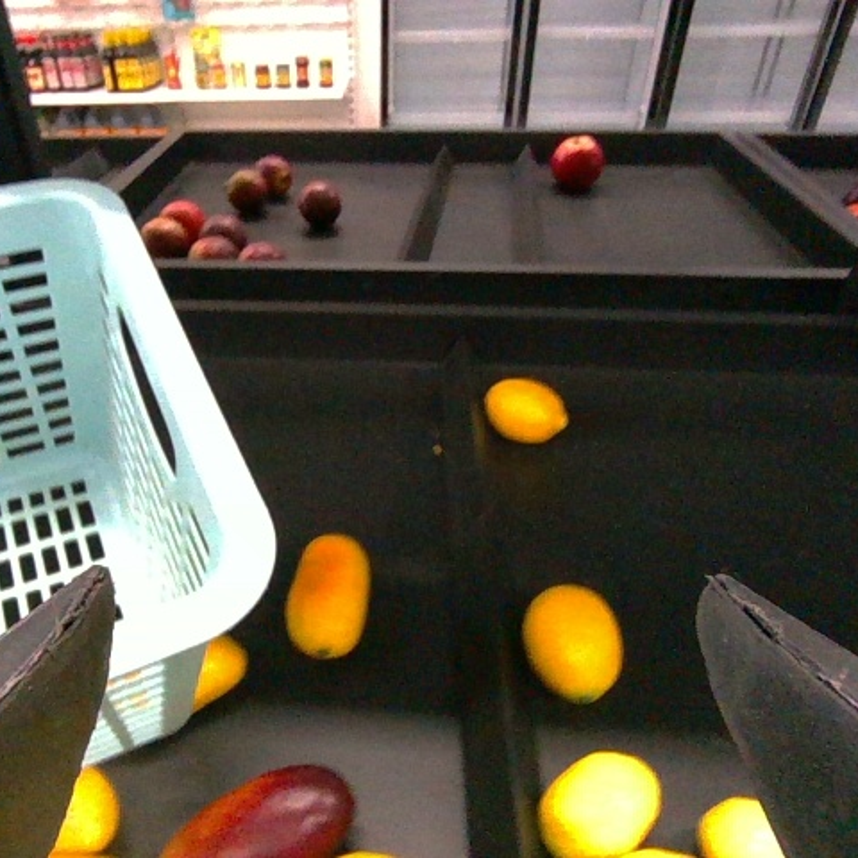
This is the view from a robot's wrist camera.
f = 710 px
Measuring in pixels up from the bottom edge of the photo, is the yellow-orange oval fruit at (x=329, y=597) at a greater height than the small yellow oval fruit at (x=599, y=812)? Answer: yes
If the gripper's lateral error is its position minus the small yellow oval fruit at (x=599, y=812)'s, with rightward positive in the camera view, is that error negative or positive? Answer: negative
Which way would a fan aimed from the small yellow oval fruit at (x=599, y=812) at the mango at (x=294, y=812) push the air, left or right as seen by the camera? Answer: left
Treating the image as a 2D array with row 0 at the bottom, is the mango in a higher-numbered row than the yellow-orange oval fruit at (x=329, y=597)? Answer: no
